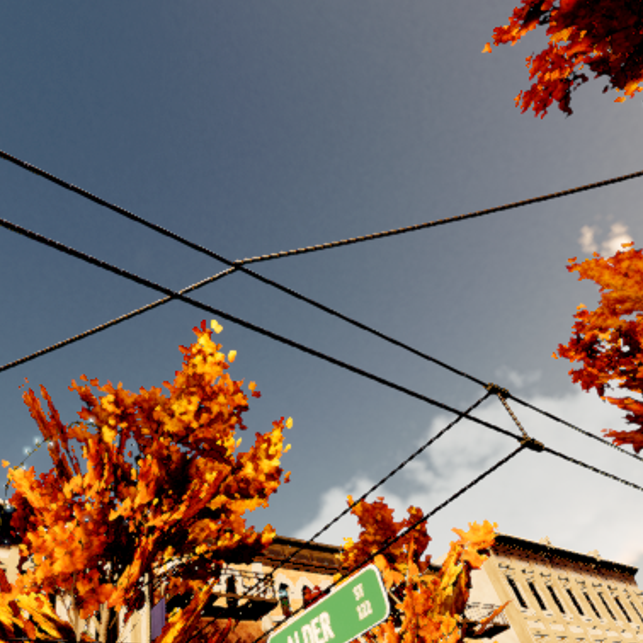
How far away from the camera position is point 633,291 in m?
10.4

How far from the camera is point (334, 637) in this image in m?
4.81

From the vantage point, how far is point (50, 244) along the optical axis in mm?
2182

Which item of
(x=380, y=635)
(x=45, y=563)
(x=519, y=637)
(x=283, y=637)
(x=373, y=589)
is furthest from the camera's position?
(x=519, y=637)

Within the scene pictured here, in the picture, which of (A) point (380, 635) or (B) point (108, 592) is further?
(A) point (380, 635)

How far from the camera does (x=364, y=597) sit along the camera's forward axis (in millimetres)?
4728

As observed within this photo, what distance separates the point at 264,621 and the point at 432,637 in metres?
6.10

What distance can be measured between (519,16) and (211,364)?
646cm

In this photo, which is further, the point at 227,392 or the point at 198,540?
the point at 198,540

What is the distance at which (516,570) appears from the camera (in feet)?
83.1

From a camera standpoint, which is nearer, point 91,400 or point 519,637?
point 91,400

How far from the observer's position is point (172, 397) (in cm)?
891

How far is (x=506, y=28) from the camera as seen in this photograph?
832cm

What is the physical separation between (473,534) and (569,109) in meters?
10.8

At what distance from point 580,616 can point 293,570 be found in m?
16.7

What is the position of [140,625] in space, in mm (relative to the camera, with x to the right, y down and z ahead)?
(-4594, 7684, 12622)

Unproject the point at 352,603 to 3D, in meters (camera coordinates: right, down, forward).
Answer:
(0.27, 2.59, 4.80)

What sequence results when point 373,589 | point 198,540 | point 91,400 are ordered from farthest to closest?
point 198,540
point 91,400
point 373,589

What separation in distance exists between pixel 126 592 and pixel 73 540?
1.40m

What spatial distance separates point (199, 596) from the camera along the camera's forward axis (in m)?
10.3

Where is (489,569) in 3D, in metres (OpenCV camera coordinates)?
(7.39, 11.26, 24.44)

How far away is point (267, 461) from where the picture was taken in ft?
30.1

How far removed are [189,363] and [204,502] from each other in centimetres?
238
